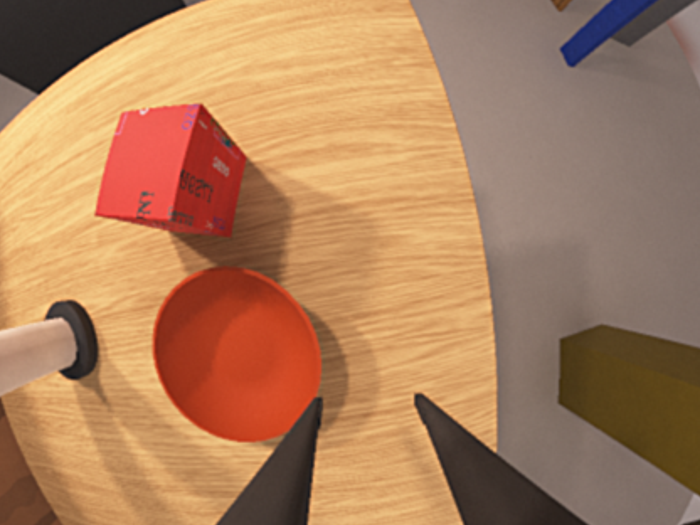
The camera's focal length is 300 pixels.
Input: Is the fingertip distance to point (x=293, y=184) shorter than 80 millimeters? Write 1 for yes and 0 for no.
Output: 0
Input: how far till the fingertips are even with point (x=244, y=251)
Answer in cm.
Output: Roughly 12.1 centimeters.
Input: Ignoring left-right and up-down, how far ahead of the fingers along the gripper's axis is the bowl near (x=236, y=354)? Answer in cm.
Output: Roughly 10.9 centimeters.
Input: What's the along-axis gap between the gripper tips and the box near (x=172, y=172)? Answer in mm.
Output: Roughly 26 millimeters.
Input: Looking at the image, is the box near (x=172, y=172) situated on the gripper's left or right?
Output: Left.
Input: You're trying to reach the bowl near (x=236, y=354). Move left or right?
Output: Left.
